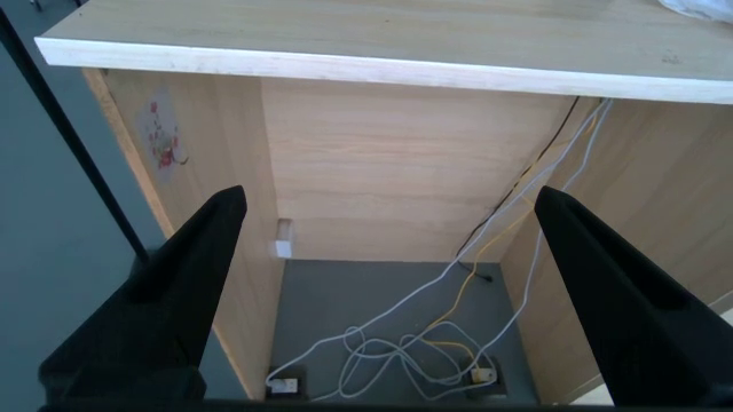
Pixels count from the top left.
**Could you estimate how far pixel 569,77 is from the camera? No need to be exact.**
286 mm

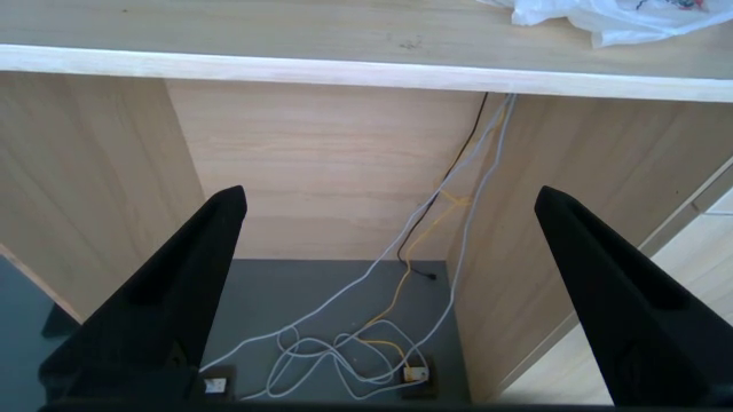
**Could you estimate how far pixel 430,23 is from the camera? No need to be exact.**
328 mm

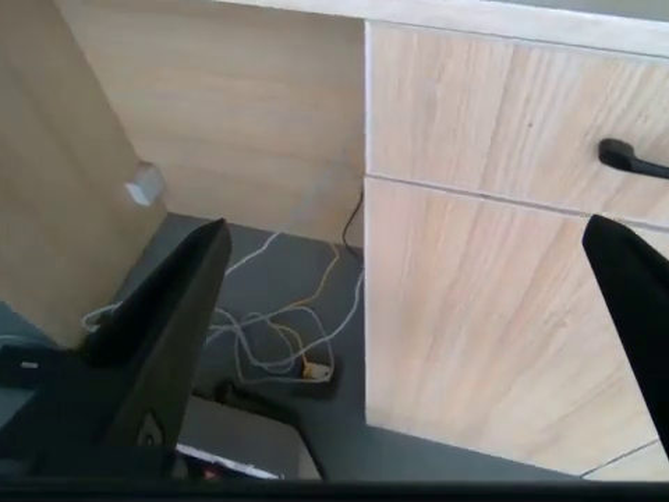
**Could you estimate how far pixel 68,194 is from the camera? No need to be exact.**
1095 mm

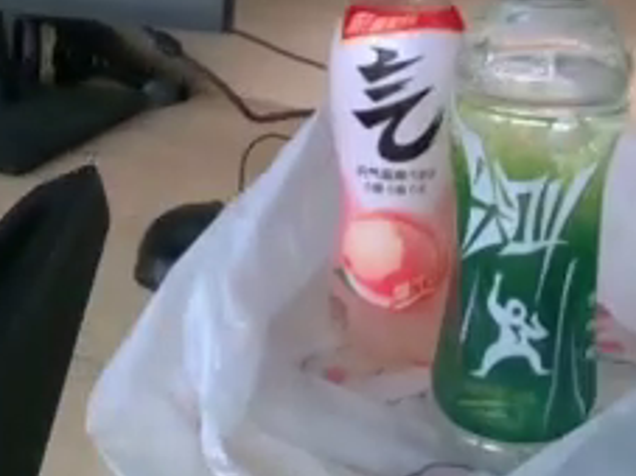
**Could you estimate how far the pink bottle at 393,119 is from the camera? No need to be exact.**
387 mm

